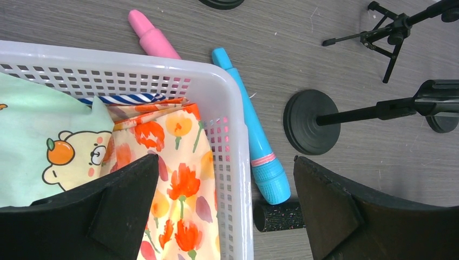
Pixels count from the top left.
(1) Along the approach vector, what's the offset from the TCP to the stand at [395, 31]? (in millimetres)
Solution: 295 millimetres
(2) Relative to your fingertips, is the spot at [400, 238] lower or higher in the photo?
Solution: lower
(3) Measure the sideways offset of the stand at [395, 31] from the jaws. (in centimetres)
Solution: 28.2 centimetres right
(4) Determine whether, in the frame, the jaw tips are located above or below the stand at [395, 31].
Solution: below
